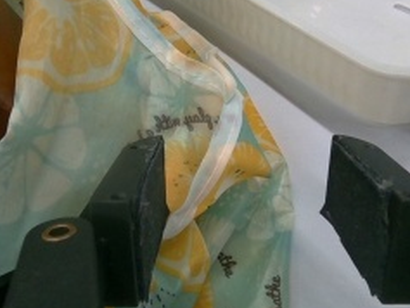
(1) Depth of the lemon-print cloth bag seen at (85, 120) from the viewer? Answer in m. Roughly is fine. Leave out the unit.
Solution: 0.11
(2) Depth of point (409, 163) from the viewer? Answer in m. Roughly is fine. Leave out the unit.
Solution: 0.15
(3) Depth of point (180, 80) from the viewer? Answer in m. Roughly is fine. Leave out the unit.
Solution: 0.13
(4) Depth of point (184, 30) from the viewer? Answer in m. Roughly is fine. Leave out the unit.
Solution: 0.20
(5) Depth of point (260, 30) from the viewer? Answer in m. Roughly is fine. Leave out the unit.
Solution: 0.18
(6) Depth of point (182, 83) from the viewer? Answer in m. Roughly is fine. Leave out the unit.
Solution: 0.13
